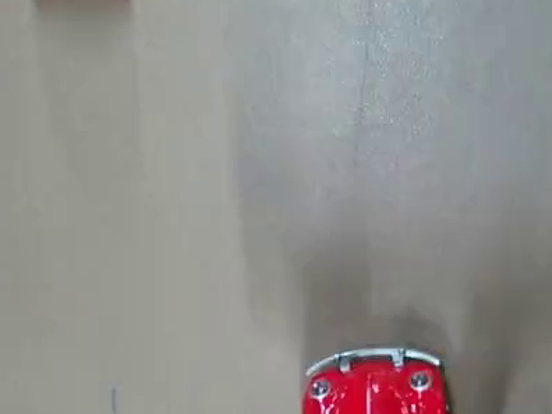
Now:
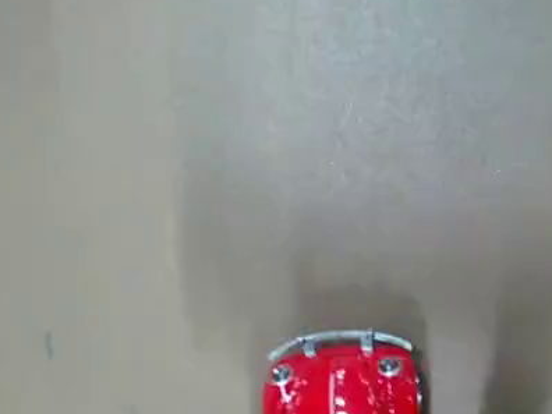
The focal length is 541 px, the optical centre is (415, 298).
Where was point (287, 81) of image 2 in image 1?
[348, 190]
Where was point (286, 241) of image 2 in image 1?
[335, 332]
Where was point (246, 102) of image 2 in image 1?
[308, 205]
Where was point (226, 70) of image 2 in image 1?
[292, 176]
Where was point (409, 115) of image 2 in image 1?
[457, 229]
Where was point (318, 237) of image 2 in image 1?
[365, 331]
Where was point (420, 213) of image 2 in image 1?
[460, 317]
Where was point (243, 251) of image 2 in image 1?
[294, 338]
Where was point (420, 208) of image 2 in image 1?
[461, 312]
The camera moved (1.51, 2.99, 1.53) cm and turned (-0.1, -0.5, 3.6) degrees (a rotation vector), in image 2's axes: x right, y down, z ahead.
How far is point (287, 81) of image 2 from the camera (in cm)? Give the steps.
Match in image 1: (348, 190)
Lens distortion: small
Without the rotation = (348, 190) rotated by (0.1, 0.5, -3.6) degrees = (346, 193)
Disparity in y = 193 - 81 = 112 px
Pixels from centre = 193 - 298 = -105 px
Depth = (focal length * move down - pixels from centre * move ahead) / disparity = (541 * 2.99 - (-105) * 1.53) / 112 = (1617.59 - (-160.65)) / 112 = 1778.24 / 112 = 15.9 cm
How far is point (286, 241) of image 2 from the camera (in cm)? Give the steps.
Match in image 1: (335, 332)
Lens distortion: small
Without the rotation = (335, 332) rotated by (0.1, 0.5, -3.6) degrees = (342, 336)
Disparity in y = 336 - 241 = 95 px
Pixels from centre = 336 - 298 = 38 px
Depth = (focal length * move down - pixels from centre * move ahead) / disparity = (541 * 2.99 - 38 * 1.53) / 95 = (1617.59 - 58.14) / 95 = 1559.45 / 95 = 16.4 cm
